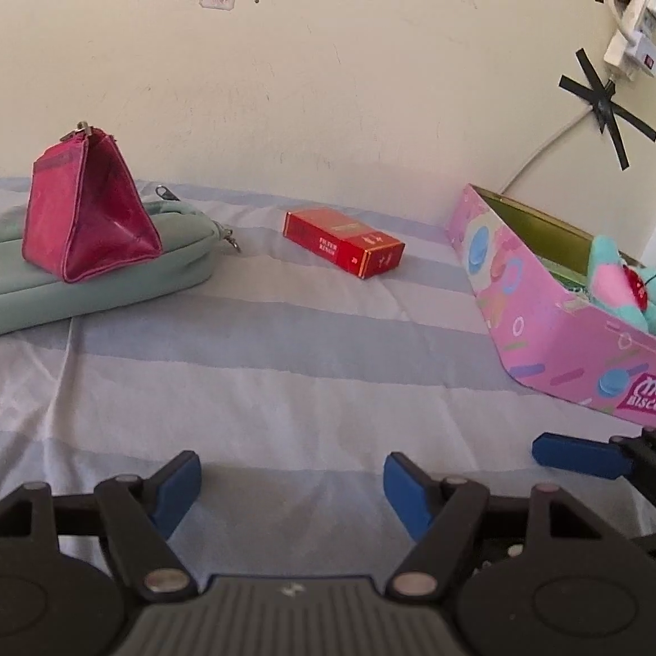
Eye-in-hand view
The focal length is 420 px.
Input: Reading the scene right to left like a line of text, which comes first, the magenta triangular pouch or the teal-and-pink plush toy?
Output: The teal-and-pink plush toy
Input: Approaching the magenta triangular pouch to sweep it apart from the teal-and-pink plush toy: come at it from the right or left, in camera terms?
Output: Right
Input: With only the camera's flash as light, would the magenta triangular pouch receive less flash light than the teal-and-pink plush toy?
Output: No
